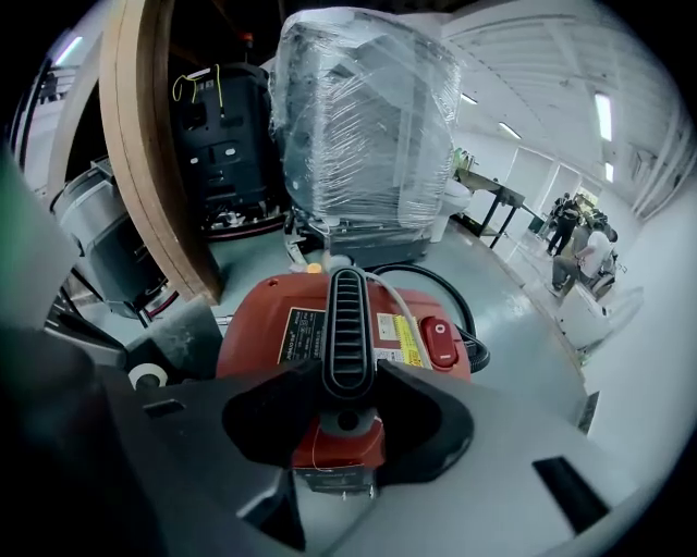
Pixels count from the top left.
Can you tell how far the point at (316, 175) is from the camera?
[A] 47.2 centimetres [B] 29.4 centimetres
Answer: A
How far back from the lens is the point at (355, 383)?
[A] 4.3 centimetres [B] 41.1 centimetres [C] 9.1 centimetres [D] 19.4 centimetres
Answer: C
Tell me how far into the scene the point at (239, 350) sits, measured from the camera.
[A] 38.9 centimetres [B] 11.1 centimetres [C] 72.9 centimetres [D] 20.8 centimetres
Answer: B
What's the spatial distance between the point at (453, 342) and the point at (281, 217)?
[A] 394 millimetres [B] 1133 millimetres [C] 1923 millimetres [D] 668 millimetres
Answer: B
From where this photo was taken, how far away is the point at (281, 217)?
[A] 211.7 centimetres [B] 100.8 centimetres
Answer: B
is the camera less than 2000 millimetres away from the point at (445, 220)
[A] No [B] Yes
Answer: B
